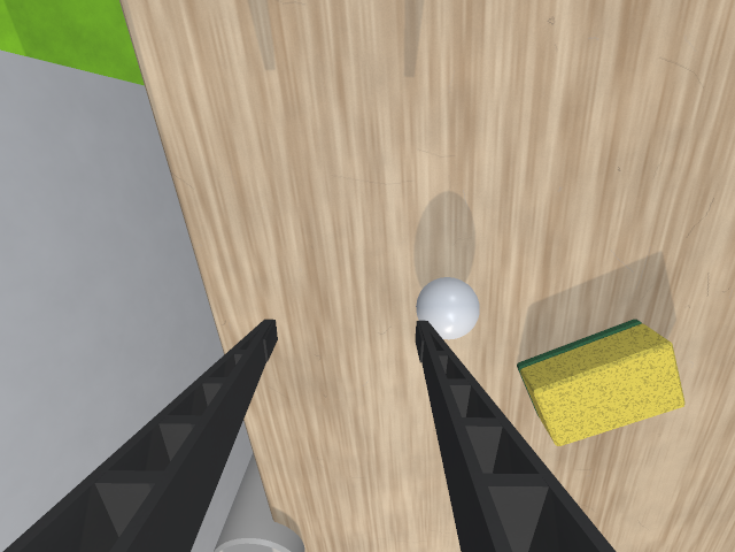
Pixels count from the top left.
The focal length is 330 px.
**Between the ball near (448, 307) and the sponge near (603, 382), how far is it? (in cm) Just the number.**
12.1

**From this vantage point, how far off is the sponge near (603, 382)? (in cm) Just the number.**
21.7

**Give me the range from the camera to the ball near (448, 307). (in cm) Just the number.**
19.4

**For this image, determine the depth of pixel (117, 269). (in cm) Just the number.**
58.5

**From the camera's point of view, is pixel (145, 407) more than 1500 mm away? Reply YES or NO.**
NO

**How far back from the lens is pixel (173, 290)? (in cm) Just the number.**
73.6

